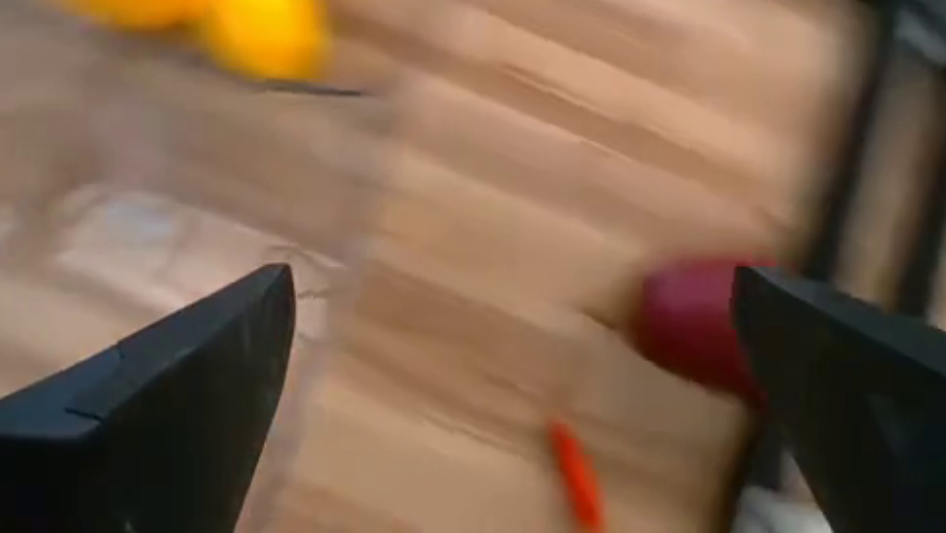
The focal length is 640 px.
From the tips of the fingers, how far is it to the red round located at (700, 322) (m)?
0.215 meters

